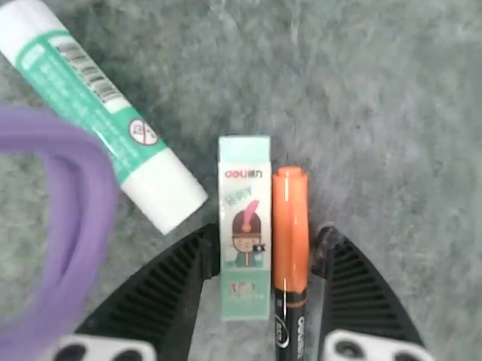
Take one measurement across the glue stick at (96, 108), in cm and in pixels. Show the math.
Real size ≈ 1.6 cm
Endpoints: (78, 125), (119, 90)
Apparent size = √((119 - 78)² + (125 - 90)²) = 54 px
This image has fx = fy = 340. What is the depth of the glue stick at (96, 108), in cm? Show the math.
Distance from the camera = focal length · real size / apparent size = 340 · 1.6 / 54 = 10.1 cm
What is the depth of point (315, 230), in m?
0.12
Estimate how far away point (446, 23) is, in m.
0.12
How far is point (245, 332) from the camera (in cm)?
12.9
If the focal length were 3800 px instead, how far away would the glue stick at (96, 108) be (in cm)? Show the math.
Distance from the camera = focal length · real size / apparent size = 3800 · 1.6 / 54 = 112.6 cm
